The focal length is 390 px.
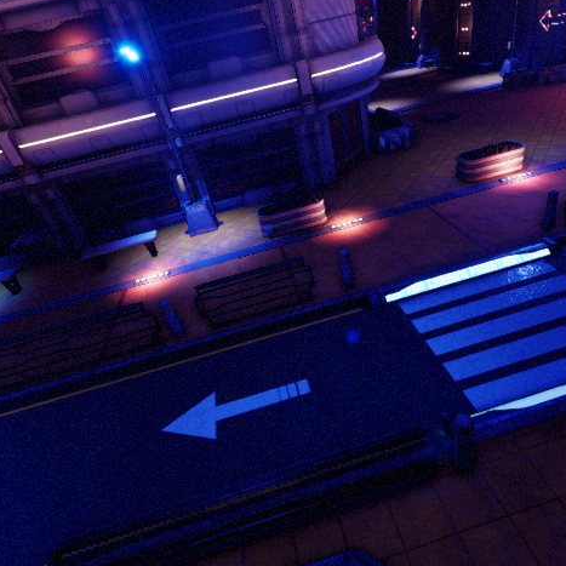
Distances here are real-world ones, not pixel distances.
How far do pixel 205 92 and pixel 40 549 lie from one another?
1235 centimetres

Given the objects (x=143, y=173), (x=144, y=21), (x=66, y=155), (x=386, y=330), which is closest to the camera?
(x=386, y=330)

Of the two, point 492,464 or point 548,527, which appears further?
point 492,464

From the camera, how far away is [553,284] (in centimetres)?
842

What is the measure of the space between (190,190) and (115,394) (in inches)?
312

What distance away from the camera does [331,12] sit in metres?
13.3

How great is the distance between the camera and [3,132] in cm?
1258

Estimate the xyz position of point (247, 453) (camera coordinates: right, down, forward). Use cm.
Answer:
(-58, 294, 679)

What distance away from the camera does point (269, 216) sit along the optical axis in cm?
1251

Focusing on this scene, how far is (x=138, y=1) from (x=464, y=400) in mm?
14091

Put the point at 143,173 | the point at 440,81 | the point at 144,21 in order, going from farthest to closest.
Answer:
the point at 440,81 → the point at 143,173 → the point at 144,21

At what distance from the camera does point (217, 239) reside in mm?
13929

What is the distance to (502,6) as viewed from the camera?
86.5 ft

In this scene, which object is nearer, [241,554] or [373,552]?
[373,552]

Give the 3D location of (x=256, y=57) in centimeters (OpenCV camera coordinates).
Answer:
(-89, -783, 1336)

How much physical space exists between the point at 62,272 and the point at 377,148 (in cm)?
1442

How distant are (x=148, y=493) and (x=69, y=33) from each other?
535 inches

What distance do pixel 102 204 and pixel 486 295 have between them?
1387cm

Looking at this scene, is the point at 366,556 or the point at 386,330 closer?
the point at 366,556

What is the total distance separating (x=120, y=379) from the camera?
917 cm

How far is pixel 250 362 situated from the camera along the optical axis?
8.62 m

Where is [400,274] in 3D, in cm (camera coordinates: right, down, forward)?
(302, -22, 972)

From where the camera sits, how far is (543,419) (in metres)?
5.79
